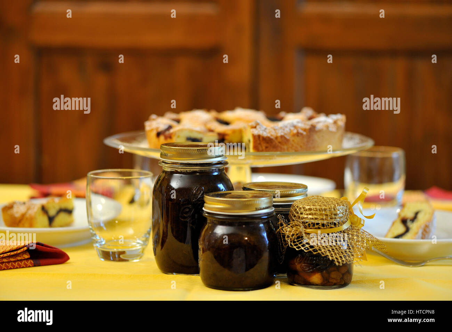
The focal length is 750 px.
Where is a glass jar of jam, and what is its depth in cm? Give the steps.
Location: (184, 202)
Edge pixels: (168, 273), (197, 143)
Apparent size = sqrt((197 - 168)^2 + (273 - 143)^2) = 133 px
Real size ≈ 13.3 cm
Depth = focal length * real size / apparent size = 750 * 13.3 / 133 = 75.0 cm
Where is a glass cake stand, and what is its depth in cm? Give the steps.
Location: (246, 158)
Edge pixels: (103, 141), (369, 146)
Apparent size = sqrt((369 - 103)^2 + (146 - 141)^2) = 266 px
Real size ≈ 32.0 cm
Depth = focal length * real size / apparent size = 750 * 32.0 / 266 = 90.2 cm
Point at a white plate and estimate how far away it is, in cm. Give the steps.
Location: (304, 179)
Edge pixels: (251, 175), (335, 186)
Apparent size = sqrt((335 - 251)^2 + (186 - 175)^2) = 85 px
Real size ≈ 14.4 cm
Depth = focal length * real size / apparent size = 750 * 14.4 / 85 = 127.1 cm
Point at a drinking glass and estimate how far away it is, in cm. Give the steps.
Location: (120, 212)
Edge pixels: (118, 169), (120, 260)
Apparent size = sqrt((120 - 118)^2 + (260 - 169)^2) = 91 px
Real size ≈ 10.0 cm
Depth = focal length * real size / apparent size = 750 * 10.0 / 91 = 82.4 cm
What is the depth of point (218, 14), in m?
1.673
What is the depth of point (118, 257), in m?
0.820
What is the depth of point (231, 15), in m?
1.676
